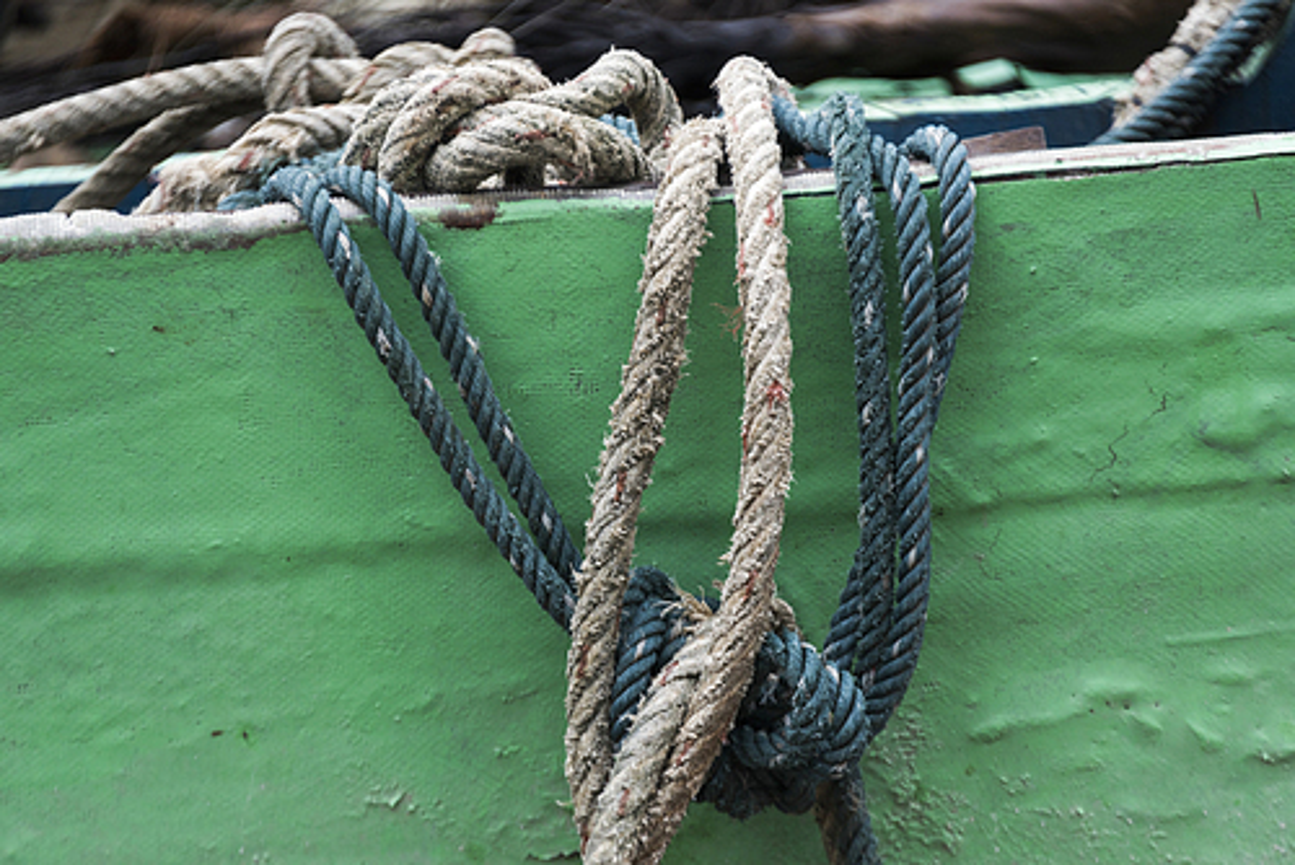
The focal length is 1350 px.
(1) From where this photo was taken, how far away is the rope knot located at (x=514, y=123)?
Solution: approx. 738 millimeters
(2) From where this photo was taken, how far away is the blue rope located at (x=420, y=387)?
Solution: approx. 705 millimeters
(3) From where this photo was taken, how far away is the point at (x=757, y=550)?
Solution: approx. 661 millimeters
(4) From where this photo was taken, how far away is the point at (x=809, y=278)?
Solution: approx. 743 millimeters
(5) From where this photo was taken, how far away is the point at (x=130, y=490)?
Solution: approx. 744 millimeters
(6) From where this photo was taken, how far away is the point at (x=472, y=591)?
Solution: approx. 761 millimeters
